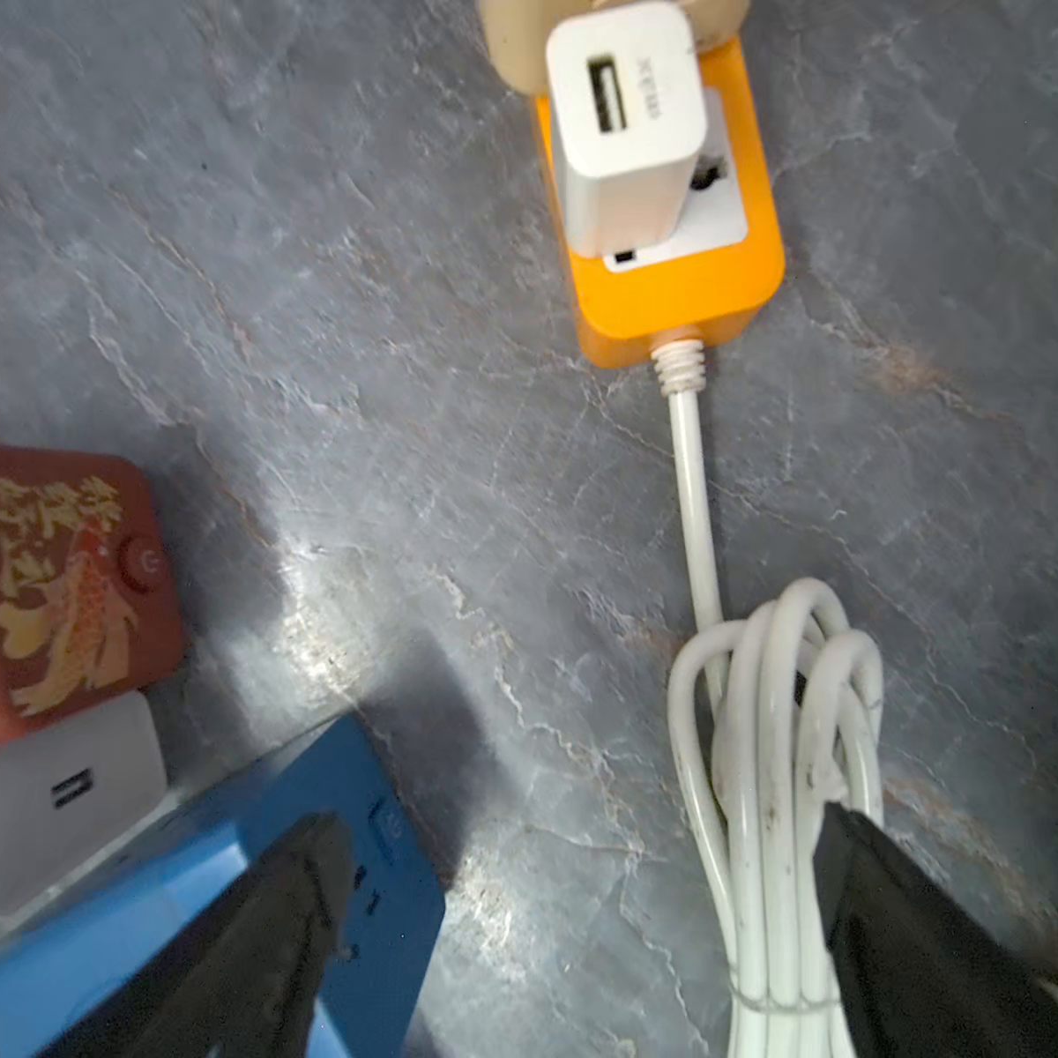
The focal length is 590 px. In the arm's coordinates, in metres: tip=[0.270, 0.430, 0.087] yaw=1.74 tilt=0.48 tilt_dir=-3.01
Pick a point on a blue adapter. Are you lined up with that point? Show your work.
Blue adapter: at (129, 932)
Going straight down, the gripper lands at: (570, 718)
Error right in the picture ~ -0.083 m
Error up in the picture ~ -0.020 m
Picture right, in the arm's axes = (cos(yaw), sin(yaw)) = (cos(1.74), sin(1.74)) = (-0.168, 0.986)
Picture up, in the arm's axes = (-sin(yaw), cos(yaw)) = (-0.986, -0.168)
Move = error right * picture right + error up * picture up = -0.083 * (-0.168, 0.986) + (-0.020) * (-0.986, -0.168) = (0.034, -0.078) m
Goal = tip + move = (0.270, 0.430) + (0.034, -0.078) = (0.304, 0.352) m
Distance to move = sqrt(0.034**2 + (-0.078)**2) = 0.085 m
Lined up (within 0.02 m)? 0.085 >= 0.02, so no
